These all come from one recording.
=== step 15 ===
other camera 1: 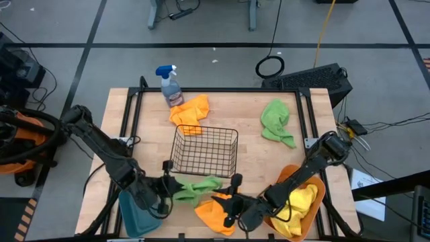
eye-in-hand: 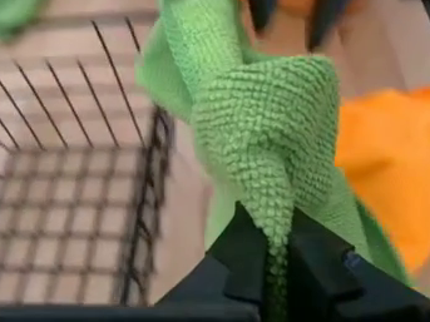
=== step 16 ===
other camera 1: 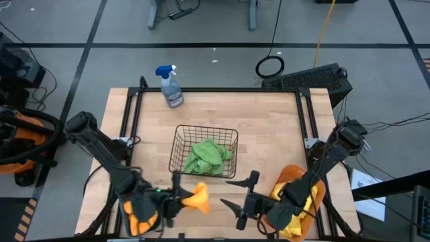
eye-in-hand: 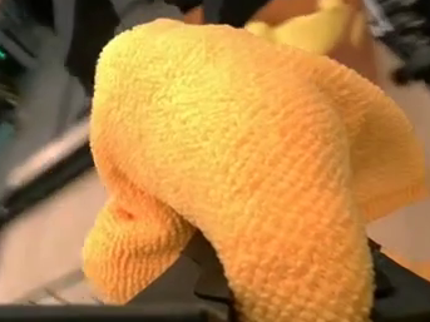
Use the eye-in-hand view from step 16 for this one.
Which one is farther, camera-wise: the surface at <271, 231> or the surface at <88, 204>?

The surface at <88, 204> sits farther back.

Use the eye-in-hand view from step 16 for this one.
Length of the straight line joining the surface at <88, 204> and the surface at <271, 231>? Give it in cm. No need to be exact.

Somewhere around 66 cm.

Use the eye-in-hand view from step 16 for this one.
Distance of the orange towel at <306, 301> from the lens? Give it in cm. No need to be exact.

The orange towel at <306, 301> sits about 6 cm away.

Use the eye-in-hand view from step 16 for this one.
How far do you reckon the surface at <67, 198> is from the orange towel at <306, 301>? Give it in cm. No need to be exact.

Roughly 73 cm in a straight line.

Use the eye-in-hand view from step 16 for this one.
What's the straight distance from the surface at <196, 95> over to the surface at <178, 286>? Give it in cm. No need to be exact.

About 3 cm, straight-line.

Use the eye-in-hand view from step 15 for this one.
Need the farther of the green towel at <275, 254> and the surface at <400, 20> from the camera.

The surface at <400, 20> is further.

